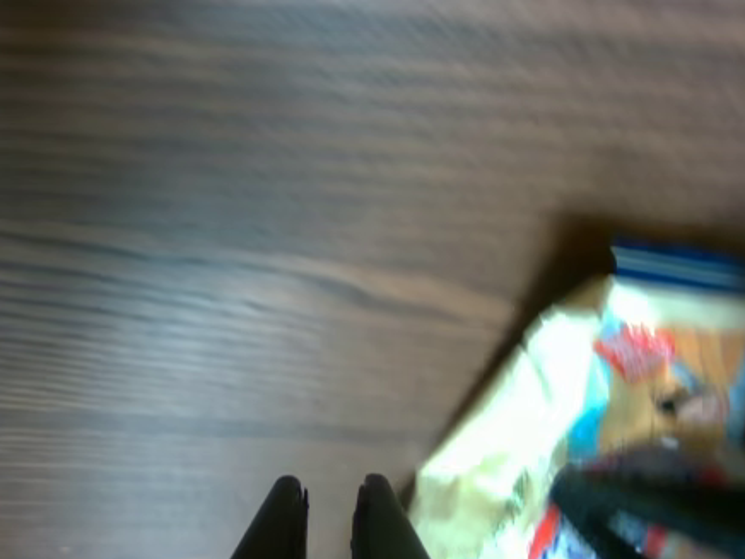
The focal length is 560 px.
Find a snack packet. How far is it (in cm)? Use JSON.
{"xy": [682, 359], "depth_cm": 20.4}
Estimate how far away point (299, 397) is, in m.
0.207
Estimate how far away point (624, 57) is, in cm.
15.2
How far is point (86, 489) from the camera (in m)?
0.216
